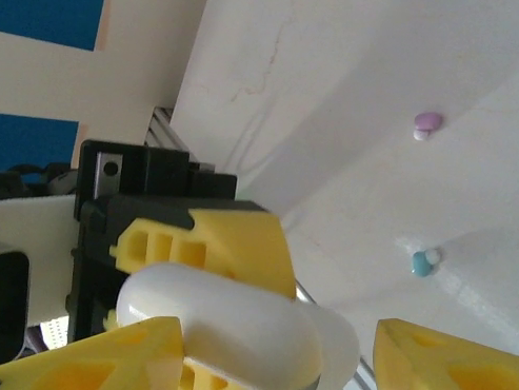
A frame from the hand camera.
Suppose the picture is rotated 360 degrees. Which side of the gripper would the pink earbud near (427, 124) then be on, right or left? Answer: right
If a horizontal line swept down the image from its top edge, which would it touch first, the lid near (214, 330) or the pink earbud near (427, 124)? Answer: the pink earbud
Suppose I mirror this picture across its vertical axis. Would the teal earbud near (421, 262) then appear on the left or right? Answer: left
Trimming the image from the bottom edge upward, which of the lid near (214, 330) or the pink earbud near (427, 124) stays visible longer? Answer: the pink earbud
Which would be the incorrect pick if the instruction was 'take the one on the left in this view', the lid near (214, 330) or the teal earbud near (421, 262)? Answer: the teal earbud
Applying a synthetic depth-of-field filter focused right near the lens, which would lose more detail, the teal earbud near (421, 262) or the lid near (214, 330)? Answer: the teal earbud
